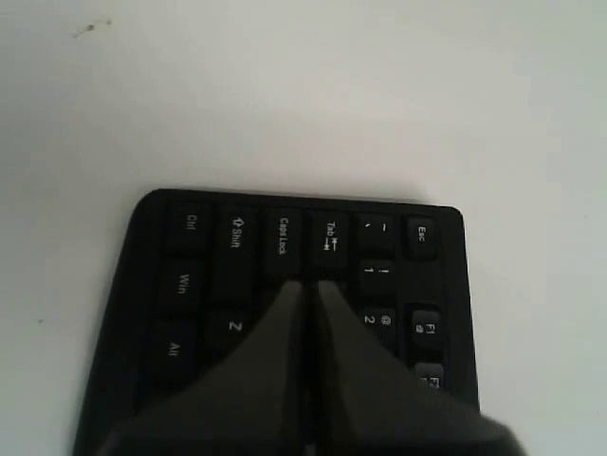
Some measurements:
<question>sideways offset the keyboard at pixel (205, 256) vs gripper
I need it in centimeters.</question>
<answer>3.9 centimeters to the left</answer>
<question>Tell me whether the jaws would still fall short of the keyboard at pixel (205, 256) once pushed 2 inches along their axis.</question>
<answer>Yes</answer>
